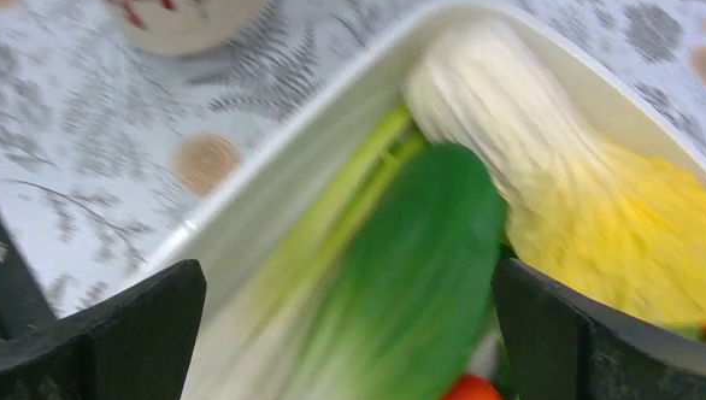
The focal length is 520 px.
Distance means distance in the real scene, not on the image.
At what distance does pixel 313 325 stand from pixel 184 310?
127mm

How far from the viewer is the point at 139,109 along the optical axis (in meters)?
0.326

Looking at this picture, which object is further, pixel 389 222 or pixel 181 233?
pixel 389 222

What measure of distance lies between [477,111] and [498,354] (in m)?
0.149

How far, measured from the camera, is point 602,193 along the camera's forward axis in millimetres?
272

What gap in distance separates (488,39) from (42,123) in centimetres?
26.3

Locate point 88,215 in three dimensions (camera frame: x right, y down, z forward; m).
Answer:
(-0.154, 0.009, 0.300)

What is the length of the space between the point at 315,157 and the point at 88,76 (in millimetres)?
153

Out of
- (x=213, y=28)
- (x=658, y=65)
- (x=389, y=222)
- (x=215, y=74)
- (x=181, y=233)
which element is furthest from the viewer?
(x=658, y=65)

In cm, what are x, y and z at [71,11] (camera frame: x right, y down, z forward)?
(-18.2, -12.2, 33.5)

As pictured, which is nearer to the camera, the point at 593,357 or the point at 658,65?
the point at 593,357

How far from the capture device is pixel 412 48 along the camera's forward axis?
12.09 inches

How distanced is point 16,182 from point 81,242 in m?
0.052

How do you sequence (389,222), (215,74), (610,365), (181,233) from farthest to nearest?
(215,74)
(389,222)
(181,233)
(610,365)

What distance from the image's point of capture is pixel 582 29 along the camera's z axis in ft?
1.404

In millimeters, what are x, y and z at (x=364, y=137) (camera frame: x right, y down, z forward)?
(7, -39, 330)

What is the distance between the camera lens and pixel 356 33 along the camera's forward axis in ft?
1.239

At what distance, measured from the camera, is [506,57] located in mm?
275

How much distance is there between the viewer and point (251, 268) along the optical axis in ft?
0.964

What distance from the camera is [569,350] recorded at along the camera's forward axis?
0.098 m

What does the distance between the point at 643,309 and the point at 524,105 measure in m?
0.121

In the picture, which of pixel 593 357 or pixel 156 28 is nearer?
pixel 593 357

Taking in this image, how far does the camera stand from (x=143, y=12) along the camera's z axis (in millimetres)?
263
